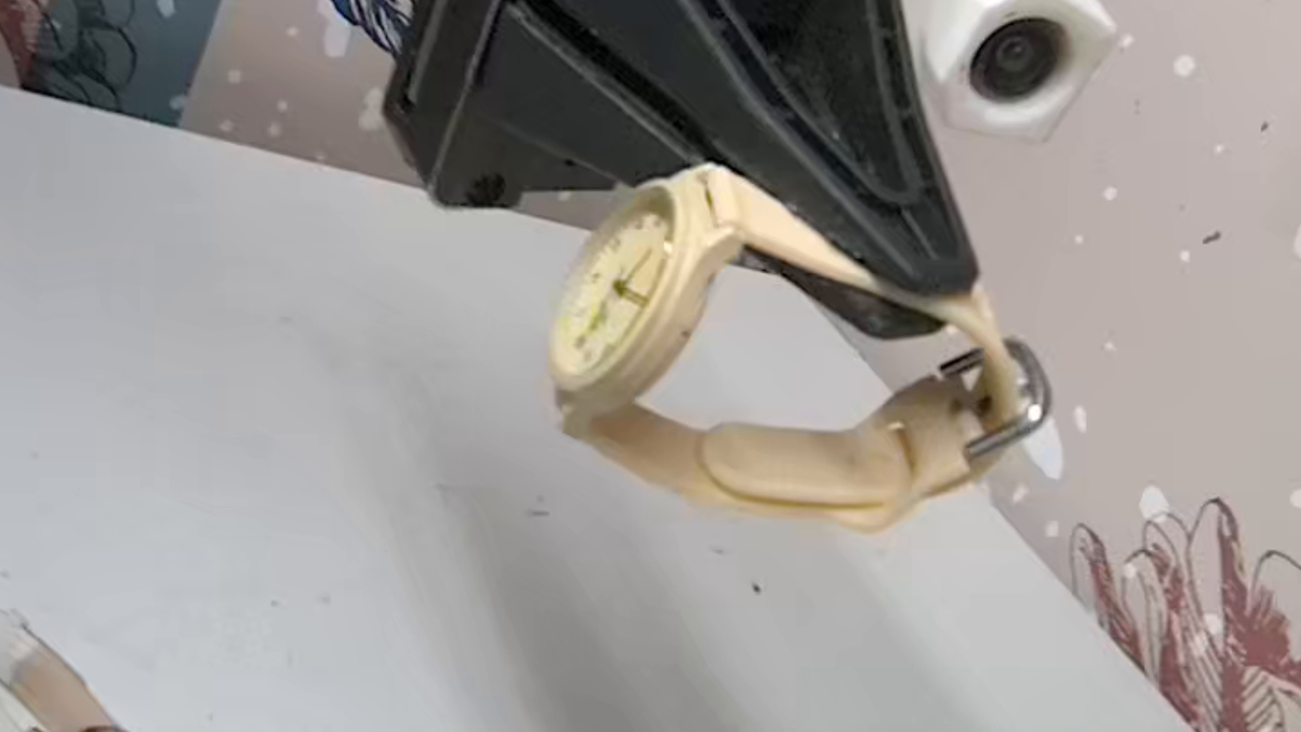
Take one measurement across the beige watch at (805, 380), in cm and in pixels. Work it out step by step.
Physical span: about 6.7 cm
Edge pixels: (573, 269), (987, 467)
Apparent span = sqrt((987 - 573)^2 + (467 - 269)^2) = 459 px
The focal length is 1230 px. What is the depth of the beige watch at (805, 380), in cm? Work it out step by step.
Distance from the camera = focal length * physical span / apparent span = 1230 * 6.7 / 459 = 18.0 cm
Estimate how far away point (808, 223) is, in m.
0.173
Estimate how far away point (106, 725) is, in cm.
31.1
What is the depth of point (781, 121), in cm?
17.6
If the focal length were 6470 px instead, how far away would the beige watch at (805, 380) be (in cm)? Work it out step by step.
Distance from the camera = focal length * physical span / apparent span = 6470 * 6.7 / 459 = 94.4 cm
